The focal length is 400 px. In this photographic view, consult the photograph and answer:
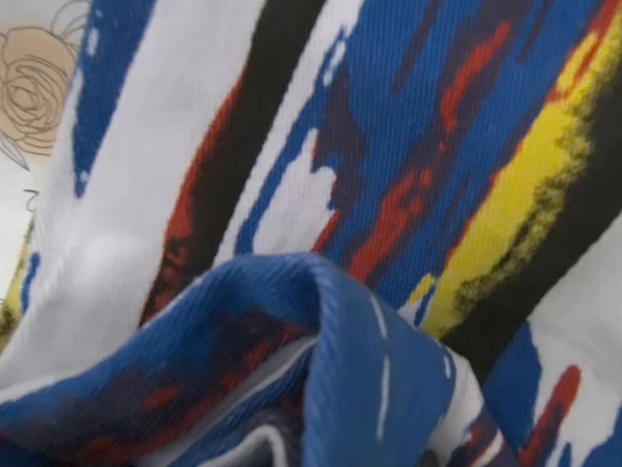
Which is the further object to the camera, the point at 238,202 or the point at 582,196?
the point at 238,202

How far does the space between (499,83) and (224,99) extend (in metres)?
0.057

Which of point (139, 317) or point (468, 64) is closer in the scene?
point (468, 64)

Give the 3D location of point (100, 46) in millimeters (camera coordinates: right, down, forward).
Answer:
(-40, -35, 94)

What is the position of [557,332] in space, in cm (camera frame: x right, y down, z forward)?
(5.7, 2.1, 8.2)

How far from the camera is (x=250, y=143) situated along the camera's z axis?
92 millimetres

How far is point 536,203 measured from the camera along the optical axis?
0.077 metres

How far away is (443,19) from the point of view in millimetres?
74

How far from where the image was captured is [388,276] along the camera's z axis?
0.090m

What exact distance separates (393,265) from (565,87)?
49mm

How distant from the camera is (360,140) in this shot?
8.5cm

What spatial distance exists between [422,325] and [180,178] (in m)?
0.062

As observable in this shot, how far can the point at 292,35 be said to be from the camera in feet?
0.276

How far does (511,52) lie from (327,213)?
0.049 m

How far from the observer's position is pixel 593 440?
0.261 feet

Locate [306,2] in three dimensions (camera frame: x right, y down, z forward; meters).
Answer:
(0.000, -0.042, 0.082)

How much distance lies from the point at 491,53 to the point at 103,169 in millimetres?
84

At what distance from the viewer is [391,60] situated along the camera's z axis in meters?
0.079

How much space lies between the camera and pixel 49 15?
0.102m

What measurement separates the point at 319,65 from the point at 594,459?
0.102 meters
